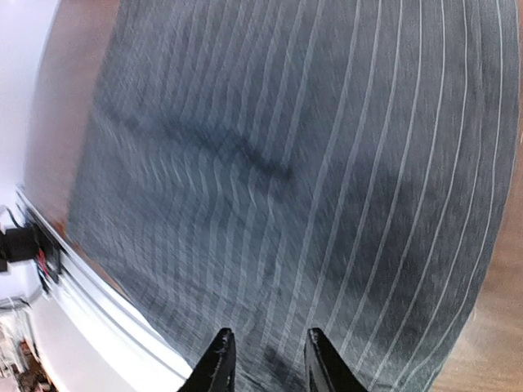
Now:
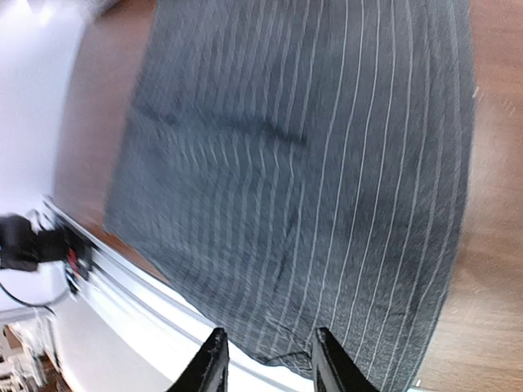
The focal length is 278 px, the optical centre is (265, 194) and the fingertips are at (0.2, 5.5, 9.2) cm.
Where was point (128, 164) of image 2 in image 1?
[90, 170]
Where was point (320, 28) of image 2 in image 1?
[321, 19]
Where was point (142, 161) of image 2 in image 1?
[103, 169]
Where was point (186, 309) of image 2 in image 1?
[155, 335]
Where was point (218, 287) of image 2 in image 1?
[186, 323]
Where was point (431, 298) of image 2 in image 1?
[425, 374]
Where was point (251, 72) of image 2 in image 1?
[228, 71]
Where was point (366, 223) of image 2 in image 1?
[358, 288]
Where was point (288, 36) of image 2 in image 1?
[278, 26]
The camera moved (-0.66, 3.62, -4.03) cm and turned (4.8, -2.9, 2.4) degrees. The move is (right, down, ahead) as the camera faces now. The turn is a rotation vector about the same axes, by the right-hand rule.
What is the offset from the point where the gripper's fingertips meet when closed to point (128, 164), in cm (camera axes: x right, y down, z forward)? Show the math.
In image 1: (90, 170)
Lens distortion: noticeable, but triangulation still works here
Corrected for the turn = (90, 170) rotated by (-4.8, 2.9, -2.4) degrees = (109, 201)
Shift in y = 201 - 164 = 37 px
Pixels from centre = 201 - 194 = 7 px
Depth = (focal length * move down - pixels from centre * move ahead) / shift = (278 * 3.62 - 7 * (-4.03)) / 37 = (1006.36 - (-28.21)) / 37 = 1034.57 / 37 = 28.0 cm
Right of the camera ≈ -15.1 cm
Down from the camera ≈ -3.3 cm
Offset = (right, down, depth) - fingertips = (-15.1, -3.3, 28.0) - (0.2, 5.5, 9.2) = (-15.3, -8.8, 18.8) cm
Is that point where the fingertips would close? no
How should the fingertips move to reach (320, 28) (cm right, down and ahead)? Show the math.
In image 1: (321, 19)
Lens distortion: too large to triangulate
Depth by eye ≈ 17.2 cm
Right of the camera ≈ 4.0 cm
Down from the camera ≈ -11.9 cm
Offset = (right, down, depth) - fingertips = (4.0, -11.9, 17.2) - (0.2, 5.5, 9.2) = (3.8, -17.4, 8.0) cm
Is that point where the fingertips would close? no
